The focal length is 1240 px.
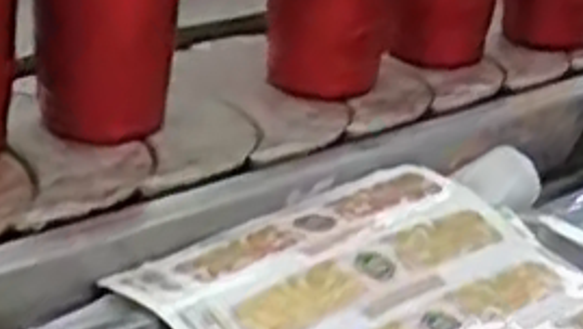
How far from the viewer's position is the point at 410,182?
73.5 centimetres

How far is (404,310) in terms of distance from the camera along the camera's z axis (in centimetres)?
63.2

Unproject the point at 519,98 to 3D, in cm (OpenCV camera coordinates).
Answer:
(17.0, -4.9, 92.0)

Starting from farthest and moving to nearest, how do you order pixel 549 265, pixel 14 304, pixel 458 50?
pixel 458 50 → pixel 549 265 → pixel 14 304

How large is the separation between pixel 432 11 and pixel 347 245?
33.5 cm

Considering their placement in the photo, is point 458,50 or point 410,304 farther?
point 458,50

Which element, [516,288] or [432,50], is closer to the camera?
[516,288]

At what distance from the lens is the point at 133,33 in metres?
0.734

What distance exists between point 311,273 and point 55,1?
9.15 inches

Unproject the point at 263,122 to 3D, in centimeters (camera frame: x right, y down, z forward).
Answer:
(-1.9, -2.8, 82.7)

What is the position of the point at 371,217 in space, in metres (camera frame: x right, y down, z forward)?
(0.045, 0.030, 0.696)

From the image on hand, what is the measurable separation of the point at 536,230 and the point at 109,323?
0.260 meters

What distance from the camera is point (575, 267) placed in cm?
69.3

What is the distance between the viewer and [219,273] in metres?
0.631

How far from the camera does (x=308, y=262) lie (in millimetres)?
650

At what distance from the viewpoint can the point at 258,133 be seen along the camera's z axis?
2.590 ft

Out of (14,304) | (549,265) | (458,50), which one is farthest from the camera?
(458,50)

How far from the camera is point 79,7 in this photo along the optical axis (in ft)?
2.401

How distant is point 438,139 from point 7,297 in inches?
12.56

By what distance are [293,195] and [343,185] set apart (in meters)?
0.034

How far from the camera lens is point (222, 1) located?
101.9 centimetres

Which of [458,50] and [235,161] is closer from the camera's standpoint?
[235,161]

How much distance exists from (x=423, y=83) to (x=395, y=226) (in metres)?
0.246
